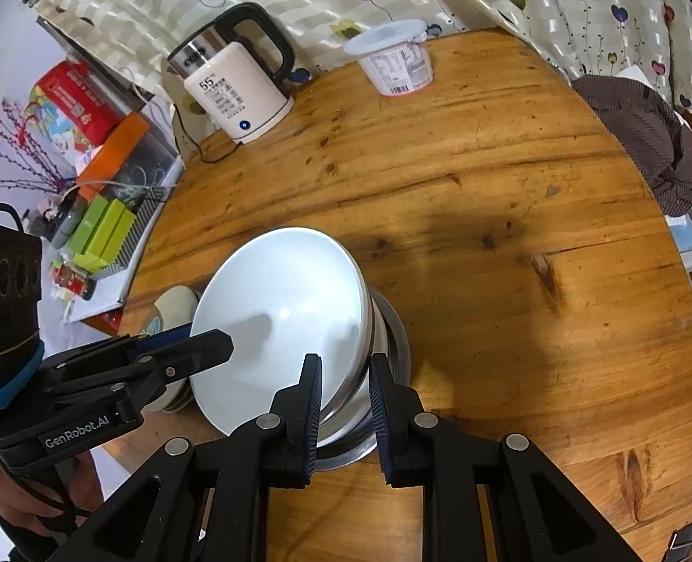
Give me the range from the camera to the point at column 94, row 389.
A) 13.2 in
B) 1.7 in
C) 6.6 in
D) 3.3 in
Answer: D
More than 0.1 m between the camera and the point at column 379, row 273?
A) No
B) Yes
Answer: B
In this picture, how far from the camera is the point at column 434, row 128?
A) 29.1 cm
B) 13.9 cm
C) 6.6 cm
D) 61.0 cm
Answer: A
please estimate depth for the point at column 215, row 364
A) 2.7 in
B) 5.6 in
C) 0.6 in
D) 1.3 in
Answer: B
